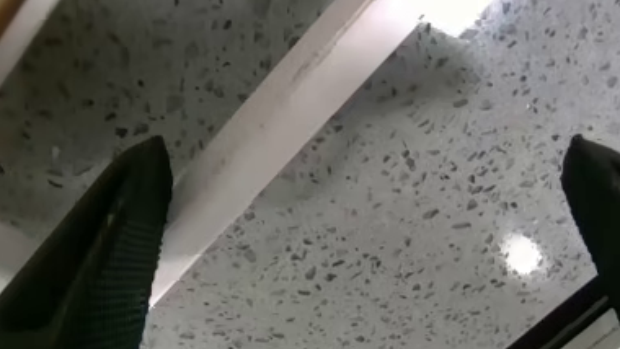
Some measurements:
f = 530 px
If you measured straight from point (44, 142) to the white handle bar at (302, 53) with a ruler, what would you get? Tell me briefly.
Answer:
About 7.5 cm, straight-line.
Does the white handle bar at (302, 53) appear closer to the camera than point (609, 103) in this picture? Return a boolean.
Answer:
true
Tell me the distance between the camera and point (234, 4). Tell me briefly.
Answer:
Depth: 12.8 cm.
